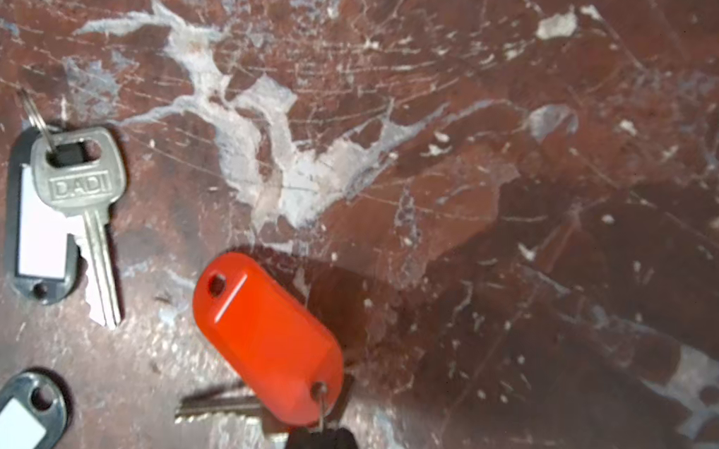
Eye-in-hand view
**What is the depth value of the black tag near (40, 225), in centimetres? Leave out the unit.**
12.9

**Depth to the orange-red tag near (268, 336), please. Report lengths in centimetres. Leave out the unit.**
11.8

**Any idea how far the spot at (94, 53) is from the black tag near (40, 225), in centimetres? Leave out the unit.**
4.9

**Tell me the distance from the viewpoint to the spot at (364, 441). Report lengths in centimetres. Leave out the unit.**
13.8

**Tell me the distance from the camera to the spot at (374, 365). Report lengths in centimetres. Leave out the unit.**
13.5

